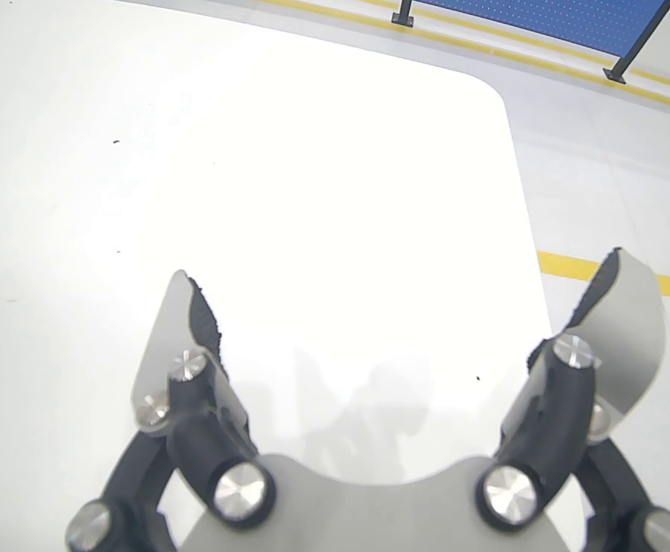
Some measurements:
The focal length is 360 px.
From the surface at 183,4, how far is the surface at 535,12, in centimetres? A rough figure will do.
around 204 centimetres

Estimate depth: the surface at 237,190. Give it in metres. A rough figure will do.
around 0.28 metres

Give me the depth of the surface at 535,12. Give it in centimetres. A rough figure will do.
around 189 centimetres

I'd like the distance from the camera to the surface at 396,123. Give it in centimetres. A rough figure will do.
around 34 centimetres

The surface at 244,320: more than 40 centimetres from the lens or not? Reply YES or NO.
NO

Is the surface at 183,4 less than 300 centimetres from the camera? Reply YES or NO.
YES

